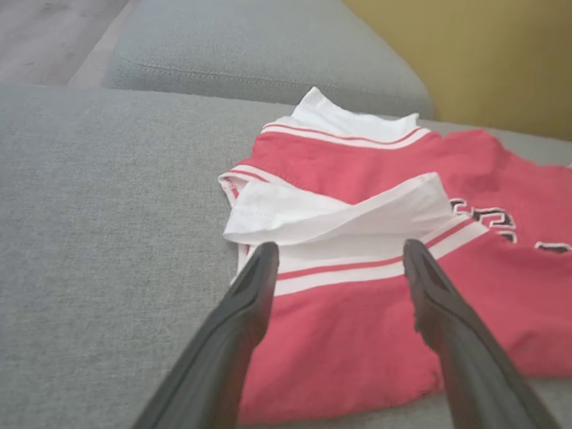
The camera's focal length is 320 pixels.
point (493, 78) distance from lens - 504 mm.
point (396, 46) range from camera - 779 mm.
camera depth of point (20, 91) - 306 mm.
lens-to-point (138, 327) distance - 151 mm.
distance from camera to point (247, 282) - 88 mm.
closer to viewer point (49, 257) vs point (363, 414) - Point (363, 414).
